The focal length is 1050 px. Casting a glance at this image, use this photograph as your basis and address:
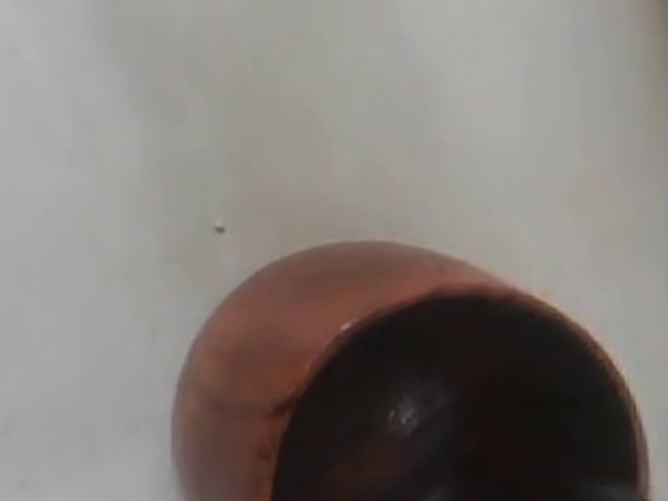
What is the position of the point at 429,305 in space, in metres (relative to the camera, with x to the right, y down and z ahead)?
(0.016, 0.009, 0.173)

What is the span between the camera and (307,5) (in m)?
0.235

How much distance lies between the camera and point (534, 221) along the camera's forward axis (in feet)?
0.827

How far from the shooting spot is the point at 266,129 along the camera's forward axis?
23.2cm

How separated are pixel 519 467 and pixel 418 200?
0.070 metres

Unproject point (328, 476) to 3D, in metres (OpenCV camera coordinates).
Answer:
(-0.001, 0.046, 0.212)

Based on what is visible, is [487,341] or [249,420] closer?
[249,420]

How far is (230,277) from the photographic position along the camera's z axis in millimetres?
230

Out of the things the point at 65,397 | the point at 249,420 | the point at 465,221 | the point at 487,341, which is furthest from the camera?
the point at 465,221

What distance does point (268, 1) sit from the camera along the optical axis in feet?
0.762

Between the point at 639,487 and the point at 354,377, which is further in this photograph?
the point at 354,377

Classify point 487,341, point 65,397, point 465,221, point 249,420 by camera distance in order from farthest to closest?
point 465,221 > point 65,397 > point 487,341 > point 249,420

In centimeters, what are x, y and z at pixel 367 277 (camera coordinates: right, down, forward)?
(0.5, 0.4, 17.3)

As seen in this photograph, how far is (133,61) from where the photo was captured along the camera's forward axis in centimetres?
22.4

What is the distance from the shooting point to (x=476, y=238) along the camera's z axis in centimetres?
24.8

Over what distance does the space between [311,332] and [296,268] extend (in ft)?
0.133

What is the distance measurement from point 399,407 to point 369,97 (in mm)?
72

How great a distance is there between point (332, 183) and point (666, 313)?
91 millimetres

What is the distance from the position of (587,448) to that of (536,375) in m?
0.015

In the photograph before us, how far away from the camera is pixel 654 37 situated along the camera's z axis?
26.0 cm

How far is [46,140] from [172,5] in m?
0.040

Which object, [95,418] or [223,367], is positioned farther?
[95,418]

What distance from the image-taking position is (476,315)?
0.176 m
